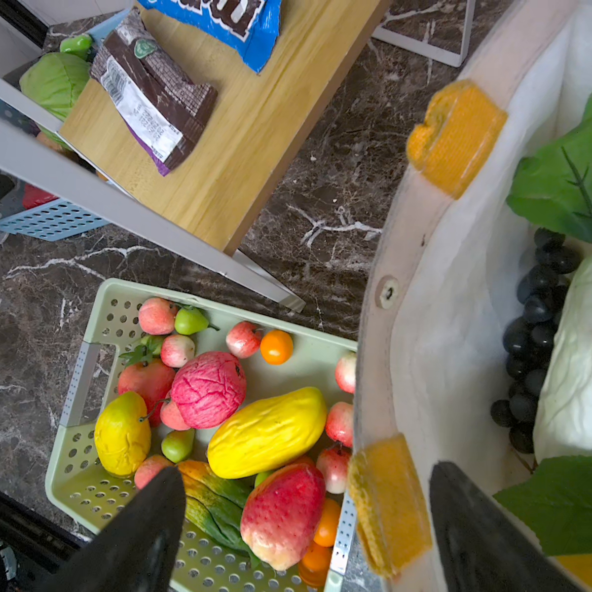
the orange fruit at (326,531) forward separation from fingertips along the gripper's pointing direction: 4 in.
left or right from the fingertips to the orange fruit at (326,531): Right.
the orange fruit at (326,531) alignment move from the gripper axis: 1 in right, 8 in down.
